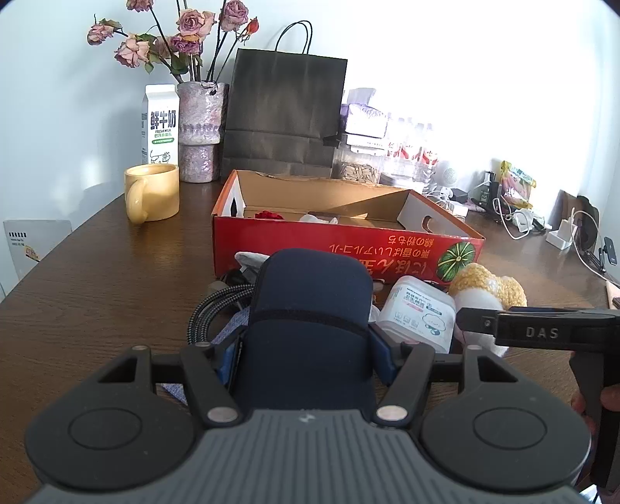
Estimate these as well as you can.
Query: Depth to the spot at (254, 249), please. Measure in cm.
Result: Roughly 28.5 cm.
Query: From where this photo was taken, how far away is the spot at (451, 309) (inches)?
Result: Maybe 9.0 in.
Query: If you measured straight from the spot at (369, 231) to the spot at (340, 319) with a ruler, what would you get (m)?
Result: It comes to 0.177 m.
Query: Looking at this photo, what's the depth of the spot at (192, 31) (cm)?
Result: Close to 38.9 cm.
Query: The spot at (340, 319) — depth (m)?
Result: Close to 0.131 m.
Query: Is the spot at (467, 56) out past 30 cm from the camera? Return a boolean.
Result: True
